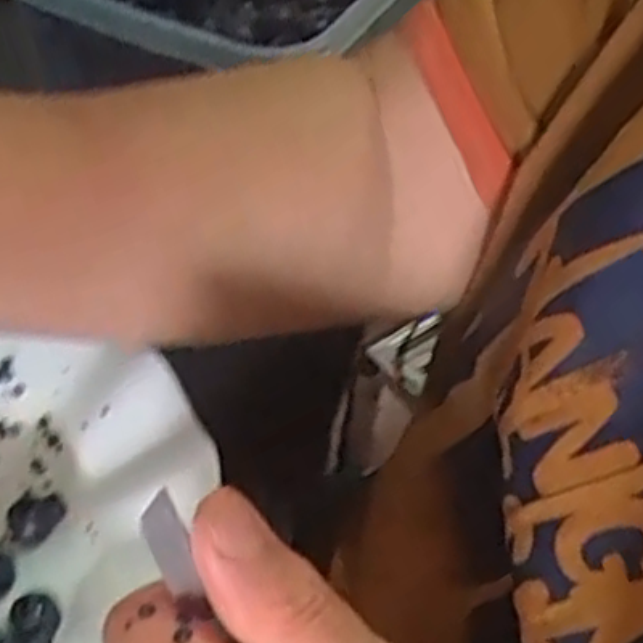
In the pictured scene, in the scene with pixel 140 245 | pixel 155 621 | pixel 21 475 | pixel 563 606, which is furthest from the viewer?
pixel 21 475

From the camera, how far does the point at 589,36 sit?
0.286 metres

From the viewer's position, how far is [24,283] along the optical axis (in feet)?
0.868

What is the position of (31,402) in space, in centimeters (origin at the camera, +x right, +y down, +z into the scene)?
(-10.5, 2.9, 36.8)

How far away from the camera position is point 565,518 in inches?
10.34

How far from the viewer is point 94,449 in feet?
1.172

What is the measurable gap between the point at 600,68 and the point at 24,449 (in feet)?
0.752

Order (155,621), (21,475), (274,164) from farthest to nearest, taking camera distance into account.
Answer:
(21,475) → (274,164) → (155,621)

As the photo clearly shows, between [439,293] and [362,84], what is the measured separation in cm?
7.5

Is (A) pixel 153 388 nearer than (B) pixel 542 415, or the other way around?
(B) pixel 542 415

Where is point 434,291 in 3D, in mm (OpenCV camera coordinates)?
(39, -10, 352)

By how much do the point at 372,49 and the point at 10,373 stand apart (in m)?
0.172

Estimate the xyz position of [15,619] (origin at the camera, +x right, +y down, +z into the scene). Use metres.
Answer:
(-0.093, 0.091, 0.310)

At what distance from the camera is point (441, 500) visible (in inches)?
13.66

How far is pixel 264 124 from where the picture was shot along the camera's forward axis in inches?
12.33

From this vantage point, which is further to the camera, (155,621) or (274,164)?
(274,164)

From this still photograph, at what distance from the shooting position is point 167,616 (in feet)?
0.745

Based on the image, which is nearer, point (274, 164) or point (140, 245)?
point (140, 245)

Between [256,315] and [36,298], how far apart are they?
0.081m

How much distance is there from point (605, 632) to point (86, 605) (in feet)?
0.528

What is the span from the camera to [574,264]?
0.868ft

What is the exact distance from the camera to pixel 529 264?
0.294m

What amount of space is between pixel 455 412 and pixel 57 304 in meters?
0.137
